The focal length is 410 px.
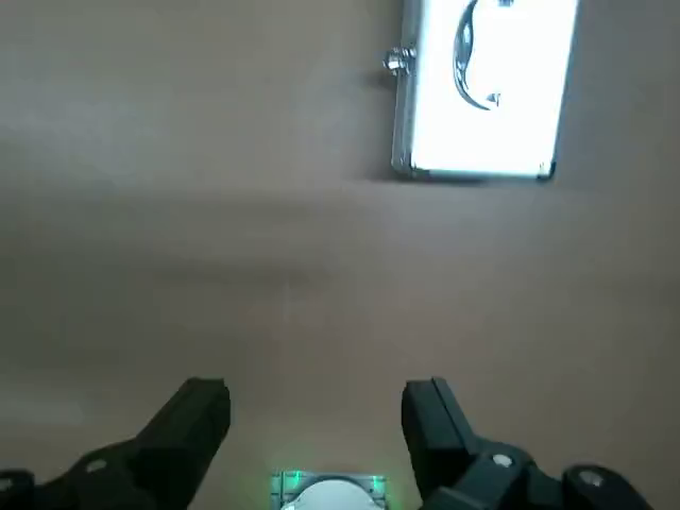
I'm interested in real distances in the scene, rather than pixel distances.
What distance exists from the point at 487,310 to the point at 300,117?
0.398m

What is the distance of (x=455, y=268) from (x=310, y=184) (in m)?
0.247

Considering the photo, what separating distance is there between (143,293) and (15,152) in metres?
0.263

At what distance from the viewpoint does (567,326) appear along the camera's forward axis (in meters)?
0.637

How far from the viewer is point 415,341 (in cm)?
64.3

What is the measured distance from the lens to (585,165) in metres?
0.579

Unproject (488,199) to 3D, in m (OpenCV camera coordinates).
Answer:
(0.209, -0.087, 0.591)

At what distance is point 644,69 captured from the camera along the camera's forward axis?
0.550 m

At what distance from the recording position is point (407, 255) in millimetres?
610

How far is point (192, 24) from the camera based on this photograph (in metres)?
0.538

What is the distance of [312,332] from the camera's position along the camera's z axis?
638 mm

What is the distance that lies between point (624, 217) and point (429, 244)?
287 mm

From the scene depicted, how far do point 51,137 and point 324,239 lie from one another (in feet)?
1.342

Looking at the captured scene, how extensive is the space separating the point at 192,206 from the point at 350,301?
270mm

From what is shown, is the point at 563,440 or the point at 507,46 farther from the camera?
the point at 563,440

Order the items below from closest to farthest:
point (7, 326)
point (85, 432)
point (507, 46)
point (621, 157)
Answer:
point (507, 46), point (621, 157), point (7, 326), point (85, 432)

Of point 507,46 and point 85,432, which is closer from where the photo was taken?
point 507,46

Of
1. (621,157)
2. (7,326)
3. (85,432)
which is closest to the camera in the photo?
(621,157)

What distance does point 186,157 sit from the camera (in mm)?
578

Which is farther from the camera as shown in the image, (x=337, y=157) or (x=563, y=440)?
(x=563, y=440)

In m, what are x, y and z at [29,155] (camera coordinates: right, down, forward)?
(-0.445, -0.147, 0.577)

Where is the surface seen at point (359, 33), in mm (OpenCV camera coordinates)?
(22, -299, 541)

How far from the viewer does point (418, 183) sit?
1.923 feet
